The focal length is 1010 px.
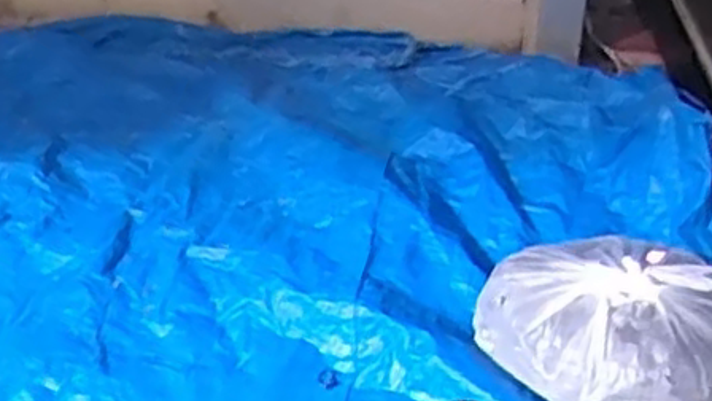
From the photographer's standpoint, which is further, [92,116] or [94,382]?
[92,116]

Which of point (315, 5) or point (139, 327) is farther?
point (315, 5)

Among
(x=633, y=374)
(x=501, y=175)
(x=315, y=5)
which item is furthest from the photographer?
(x=315, y=5)

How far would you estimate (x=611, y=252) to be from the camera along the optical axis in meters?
1.08

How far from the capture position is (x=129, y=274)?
117.6cm

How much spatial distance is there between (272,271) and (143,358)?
17.2cm

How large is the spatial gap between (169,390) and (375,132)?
45.9 centimetres

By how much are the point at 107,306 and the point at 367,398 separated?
324 millimetres

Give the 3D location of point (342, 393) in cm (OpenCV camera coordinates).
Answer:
(-1.4, 20.2, 105.2)

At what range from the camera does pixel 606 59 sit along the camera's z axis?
1459 mm

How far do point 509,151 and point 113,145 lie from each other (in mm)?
520

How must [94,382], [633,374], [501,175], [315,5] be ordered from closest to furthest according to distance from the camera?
[633,374]
[94,382]
[501,175]
[315,5]

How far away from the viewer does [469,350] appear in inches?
41.82

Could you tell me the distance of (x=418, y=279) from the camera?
112.7cm

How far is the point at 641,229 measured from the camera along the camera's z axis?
48.04 inches

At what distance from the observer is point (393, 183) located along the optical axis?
1.25 metres

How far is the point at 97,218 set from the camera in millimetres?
1249

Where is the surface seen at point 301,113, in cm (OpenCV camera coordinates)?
(-7.2, -11.4, 132.7)

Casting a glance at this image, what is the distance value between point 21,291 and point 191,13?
550mm

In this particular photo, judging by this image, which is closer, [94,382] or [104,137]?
[94,382]

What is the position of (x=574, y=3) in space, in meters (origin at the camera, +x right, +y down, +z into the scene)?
(0.314, -0.282, 1.452)

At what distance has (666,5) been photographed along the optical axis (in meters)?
1.40

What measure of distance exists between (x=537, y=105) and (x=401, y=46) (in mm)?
240
